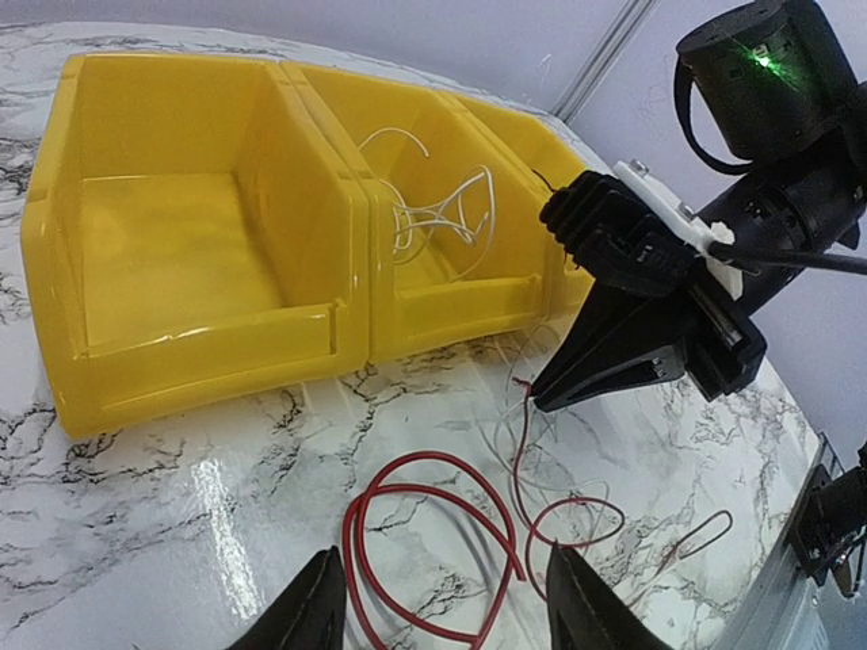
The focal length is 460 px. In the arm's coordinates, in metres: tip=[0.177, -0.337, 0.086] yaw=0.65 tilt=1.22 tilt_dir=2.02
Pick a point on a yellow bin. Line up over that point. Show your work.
Yellow bin: at (203, 352)
Where the gripper would land: (348, 609)
Error right in the picture ≈ -0.071 m
Error up in the picture ≈ 0.067 m
Picture right, in the arm's axes = (cos(yaw), sin(yaw)) = (cos(0.65), sin(0.65)) = (0.796, 0.605)
Picture up, in the arm's axes = (-sin(yaw), cos(yaw)) = (-0.605, 0.796)
Move = error right * picture right + error up * picture up = -0.071 * (0.796, 0.605) + 0.067 * (-0.605, 0.796) = (-0.097, 0.010) m
Target = tip + move = (0.177, -0.337) + (-0.097, 0.010) = (0.080, -0.327) m
Length of the move = sqrt((-0.097)^2 + 0.010^2) = 0.098 m
Lined up already (within 0.02 m)? 0.098 >= 0.02, so no
